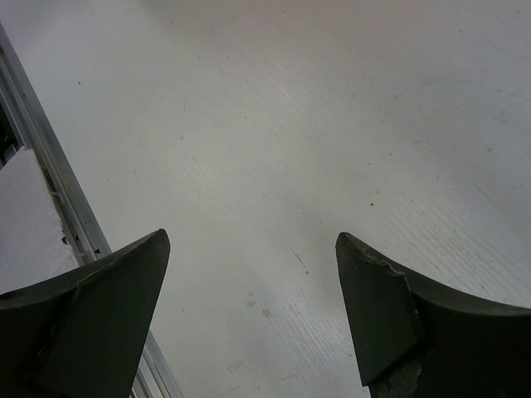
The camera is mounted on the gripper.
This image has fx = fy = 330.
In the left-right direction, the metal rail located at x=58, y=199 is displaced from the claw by 25.0 centimetres left.
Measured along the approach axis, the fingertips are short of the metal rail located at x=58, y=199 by 17.1 centimetres.
